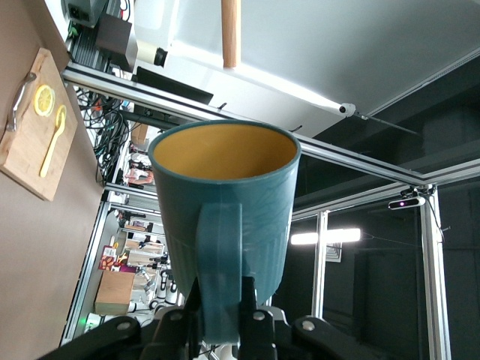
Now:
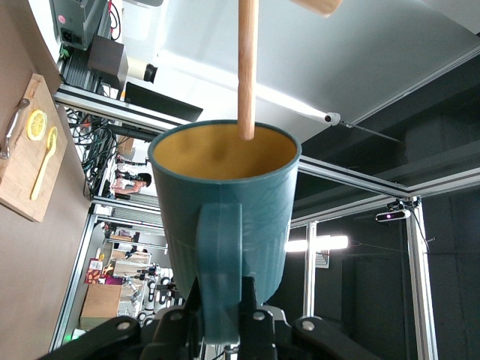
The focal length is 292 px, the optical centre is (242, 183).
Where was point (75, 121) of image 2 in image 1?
[86, 103]
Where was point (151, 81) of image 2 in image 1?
[162, 65]
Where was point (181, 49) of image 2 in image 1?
[195, 38]
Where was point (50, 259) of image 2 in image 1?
[62, 240]
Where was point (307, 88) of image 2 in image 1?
[321, 78]
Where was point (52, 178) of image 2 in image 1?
[62, 157]
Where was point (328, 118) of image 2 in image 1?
[342, 109]
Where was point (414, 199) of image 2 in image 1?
[429, 186]
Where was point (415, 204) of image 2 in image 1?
[431, 192]
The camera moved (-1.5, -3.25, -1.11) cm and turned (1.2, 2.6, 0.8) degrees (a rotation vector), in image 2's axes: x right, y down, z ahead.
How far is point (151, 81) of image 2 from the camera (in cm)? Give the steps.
In image 1: (162, 65)
Lens distortion: small
Corrected for the turn = (162, 65) rotated by (-1.2, -2.6, -0.8) degrees = (147, 72)
Parallax in y = 72 - 81 = -9 px, too small to triangulate
Estimated depth ≈ 110.1 cm
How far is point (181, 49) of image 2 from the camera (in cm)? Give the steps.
In image 1: (195, 38)
Lens distortion: small
Corrected for the turn = (195, 38) rotated by (-1.2, -2.6, -0.8) degrees = (180, 45)
Parallax in y = 45 - 49 = -4 px, too small to triangulate
Estimated depth ≈ 306.9 cm
